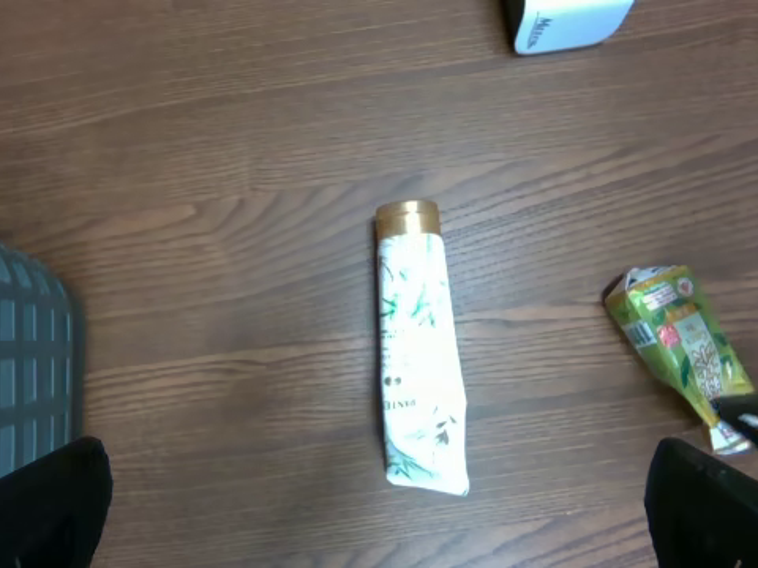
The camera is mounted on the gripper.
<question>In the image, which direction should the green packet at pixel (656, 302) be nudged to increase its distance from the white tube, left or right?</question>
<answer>Right</answer>
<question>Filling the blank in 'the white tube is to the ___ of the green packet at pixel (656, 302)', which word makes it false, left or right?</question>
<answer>Right</answer>
